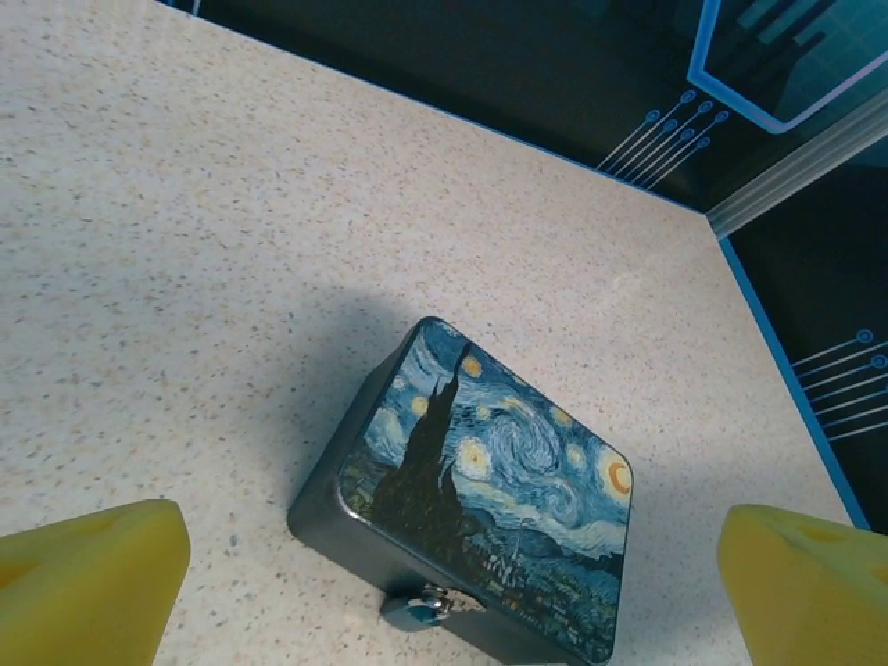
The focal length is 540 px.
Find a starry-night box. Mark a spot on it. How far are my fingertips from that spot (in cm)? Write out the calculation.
Where the fingertips would meet: pixel (451, 530), depth ≈ 9.3 cm
Starry-night box: pixel (454, 491), depth ≈ 27.0 cm
Ahead = object depth − fingertip depth = 27.0 − 9.3 = 17.7 cm
Right of the fingertips ≈ 0.4 cm
Down from the fingertips ≈ 4.5 cm
Straight-line distance = √(ahead² + right² + down²) = √(17.7² + 0.4² + 4.5²) = 18.3 cm
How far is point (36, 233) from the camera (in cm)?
29.0
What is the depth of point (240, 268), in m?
0.349
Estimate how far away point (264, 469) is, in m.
0.299
